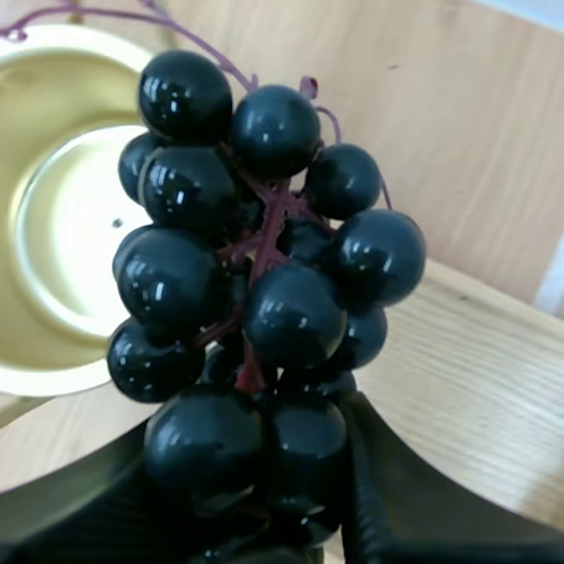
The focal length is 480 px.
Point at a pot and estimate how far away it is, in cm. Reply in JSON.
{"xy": [1, 163], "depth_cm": 25.9}
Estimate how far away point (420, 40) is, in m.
0.273
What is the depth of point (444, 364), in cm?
25.3
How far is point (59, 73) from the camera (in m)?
0.225
